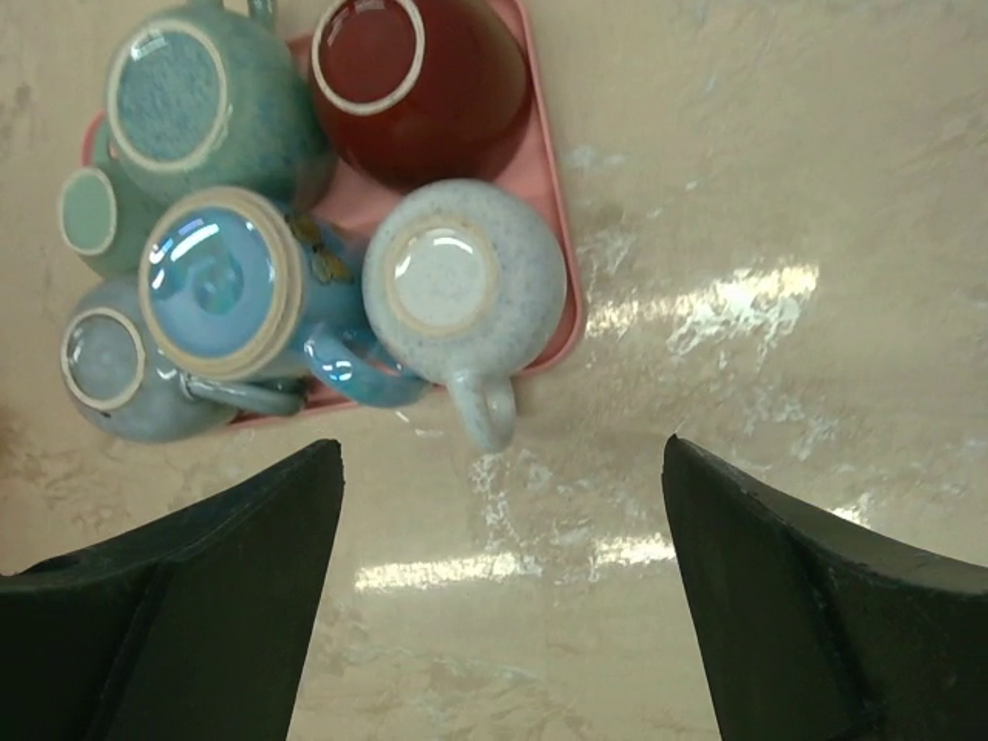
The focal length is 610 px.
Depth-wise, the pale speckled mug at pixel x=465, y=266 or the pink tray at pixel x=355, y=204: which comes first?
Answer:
Pretty sure it's the pale speckled mug.
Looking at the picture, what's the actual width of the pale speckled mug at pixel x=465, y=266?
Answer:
About 9cm, judging by the image.
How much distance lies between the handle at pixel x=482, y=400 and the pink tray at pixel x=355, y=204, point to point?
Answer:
That's roughly 16cm.
